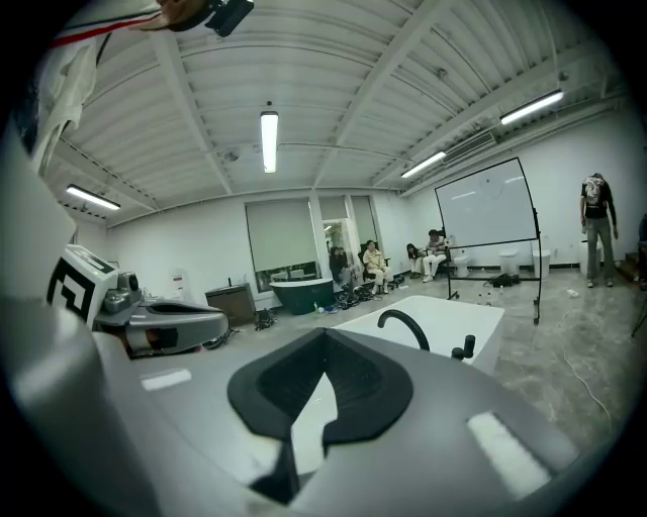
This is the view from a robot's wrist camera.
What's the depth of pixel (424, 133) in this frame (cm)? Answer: The depth is 196.8 cm.
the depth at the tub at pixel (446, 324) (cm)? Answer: I'd estimate 82.0 cm.
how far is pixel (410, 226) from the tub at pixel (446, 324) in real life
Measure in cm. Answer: They're about 418.0 cm apart.
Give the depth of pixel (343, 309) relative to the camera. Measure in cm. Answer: Looks like 258.4 cm.
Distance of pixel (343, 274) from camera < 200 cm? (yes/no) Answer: no
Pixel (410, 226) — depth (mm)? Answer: Depth: 4338 mm.
